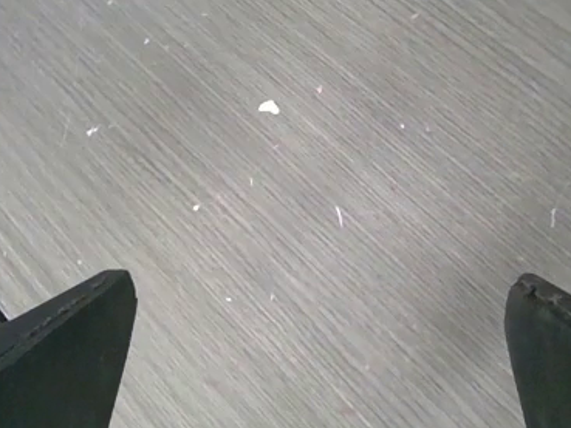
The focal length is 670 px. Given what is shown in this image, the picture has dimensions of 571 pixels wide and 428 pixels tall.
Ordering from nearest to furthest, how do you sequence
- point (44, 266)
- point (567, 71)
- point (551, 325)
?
point (551, 325), point (567, 71), point (44, 266)

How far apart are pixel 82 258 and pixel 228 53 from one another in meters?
0.137

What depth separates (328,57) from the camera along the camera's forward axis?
319mm

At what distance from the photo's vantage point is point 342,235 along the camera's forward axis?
31.2 cm

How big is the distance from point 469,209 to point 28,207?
24.6 cm

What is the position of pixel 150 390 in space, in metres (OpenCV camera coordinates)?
(-0.069, 0.091, 0.350)

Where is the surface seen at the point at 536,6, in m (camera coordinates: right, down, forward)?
(0.109, -0.090, 0.282)

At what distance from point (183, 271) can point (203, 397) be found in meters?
0.064

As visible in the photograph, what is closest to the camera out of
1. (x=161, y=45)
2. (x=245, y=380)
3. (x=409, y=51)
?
(x=409, y=51)

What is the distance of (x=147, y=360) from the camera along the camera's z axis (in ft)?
1.154

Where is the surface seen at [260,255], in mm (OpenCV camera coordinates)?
(-11, 20, 328)

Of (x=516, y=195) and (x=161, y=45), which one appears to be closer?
(x=516, y=195)

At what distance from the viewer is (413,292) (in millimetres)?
298

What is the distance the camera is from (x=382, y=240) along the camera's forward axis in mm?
304

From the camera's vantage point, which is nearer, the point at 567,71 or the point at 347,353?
the point at 567,71

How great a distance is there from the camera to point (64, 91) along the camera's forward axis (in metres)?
0.381

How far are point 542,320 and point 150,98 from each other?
0.908ft

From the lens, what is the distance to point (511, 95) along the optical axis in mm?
284

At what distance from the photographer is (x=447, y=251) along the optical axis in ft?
0.959

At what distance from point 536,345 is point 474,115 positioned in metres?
0.183

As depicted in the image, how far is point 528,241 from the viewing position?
279mm

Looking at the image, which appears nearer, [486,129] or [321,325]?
[486,129]

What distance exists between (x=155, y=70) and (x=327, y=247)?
0.442ft
